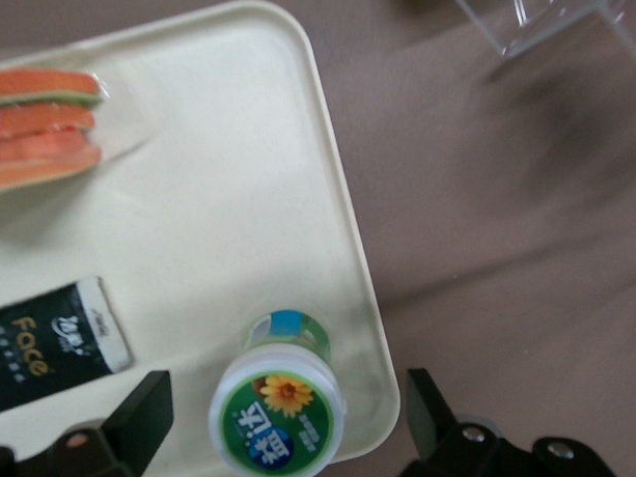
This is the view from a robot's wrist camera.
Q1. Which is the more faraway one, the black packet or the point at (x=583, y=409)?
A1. point at (x=583, y=409)

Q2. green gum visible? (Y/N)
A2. Y

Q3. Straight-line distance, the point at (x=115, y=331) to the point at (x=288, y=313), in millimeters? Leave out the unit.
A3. 101

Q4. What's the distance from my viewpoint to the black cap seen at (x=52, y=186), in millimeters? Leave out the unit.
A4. Not in this picture

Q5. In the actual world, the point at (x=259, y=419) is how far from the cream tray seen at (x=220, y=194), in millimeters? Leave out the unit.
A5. 127

